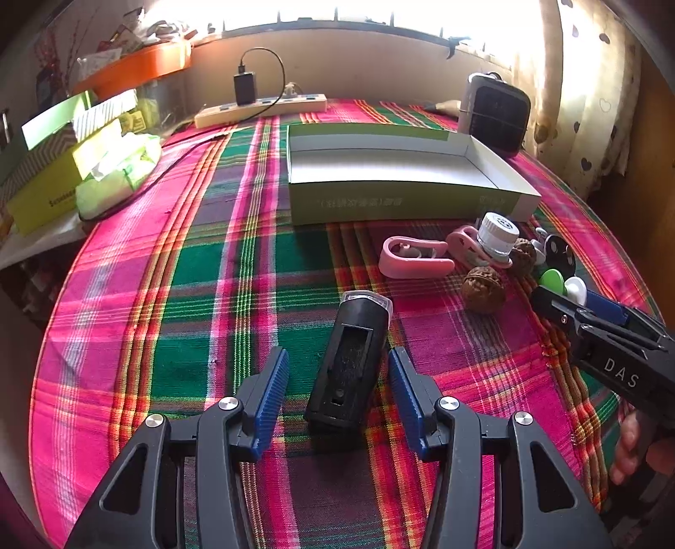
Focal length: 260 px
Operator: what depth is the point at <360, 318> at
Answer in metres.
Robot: 0.116 m.
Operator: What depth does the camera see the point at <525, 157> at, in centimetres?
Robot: 37.8 cm.
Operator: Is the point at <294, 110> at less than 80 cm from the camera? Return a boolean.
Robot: True
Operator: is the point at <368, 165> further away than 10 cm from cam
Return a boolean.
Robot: True
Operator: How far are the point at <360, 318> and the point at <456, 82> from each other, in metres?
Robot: 0.748 m.
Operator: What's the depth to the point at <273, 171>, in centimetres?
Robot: 23.9 cm.
